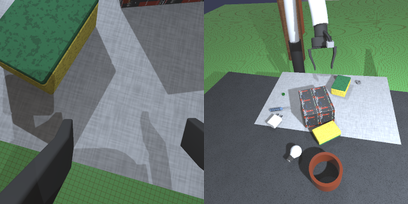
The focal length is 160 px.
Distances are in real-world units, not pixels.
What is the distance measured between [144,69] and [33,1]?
0.125 metres

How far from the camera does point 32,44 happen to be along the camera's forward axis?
0.408ft

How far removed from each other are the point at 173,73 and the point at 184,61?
0.020 metres

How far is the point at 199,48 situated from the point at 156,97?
3.10 inches

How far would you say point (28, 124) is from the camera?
0.149 meters

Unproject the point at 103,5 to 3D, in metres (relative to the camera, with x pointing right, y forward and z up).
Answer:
(0.001, 0.186, 0.113)

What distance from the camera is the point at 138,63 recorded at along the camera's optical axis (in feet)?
0.577

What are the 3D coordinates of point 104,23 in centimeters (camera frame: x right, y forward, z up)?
(0.3, 18.1, 9.0)

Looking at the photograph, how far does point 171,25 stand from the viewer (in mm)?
190

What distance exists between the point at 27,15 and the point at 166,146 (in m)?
0.175

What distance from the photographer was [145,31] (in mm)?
185

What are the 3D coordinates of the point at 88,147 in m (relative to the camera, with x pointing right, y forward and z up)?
(-0.013, 0.152, -0.044)

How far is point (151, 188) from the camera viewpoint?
79.8cm

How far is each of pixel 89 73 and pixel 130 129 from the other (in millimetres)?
71

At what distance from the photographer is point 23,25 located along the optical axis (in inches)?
4.99

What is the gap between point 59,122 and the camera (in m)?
0.153

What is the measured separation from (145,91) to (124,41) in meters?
0.062

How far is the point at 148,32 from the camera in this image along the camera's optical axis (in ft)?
0.608
